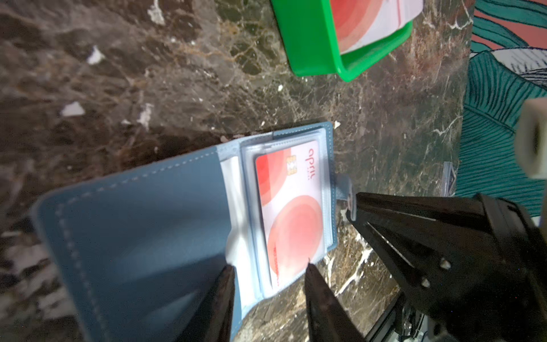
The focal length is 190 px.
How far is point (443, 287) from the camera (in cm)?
11.1
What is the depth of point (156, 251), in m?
0.078
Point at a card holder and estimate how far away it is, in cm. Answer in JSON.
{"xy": [132, 222], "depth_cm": 7.3}
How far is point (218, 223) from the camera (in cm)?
9.4
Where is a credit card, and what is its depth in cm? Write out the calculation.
Location: (291, 213)
Opposite edges: (287, 148), (302, 270)
Apparent span = √((302 - 287)² + (270 - 148)²) = 123 px
Actual span ≈ 8.2 cm
Distance from the camera = focal length × actual span / apparent span = 190 × 8.2 / 123 = 12.7 cm
